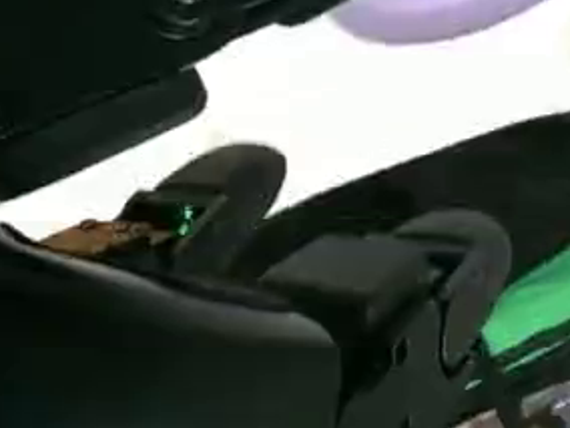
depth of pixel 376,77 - 47 cm
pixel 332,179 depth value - 59 cm
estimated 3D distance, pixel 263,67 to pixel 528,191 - 62 cm
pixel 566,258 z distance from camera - 92 cm
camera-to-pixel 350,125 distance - 52 cm
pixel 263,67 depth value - 42 cm
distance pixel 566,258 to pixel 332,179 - 45 cm
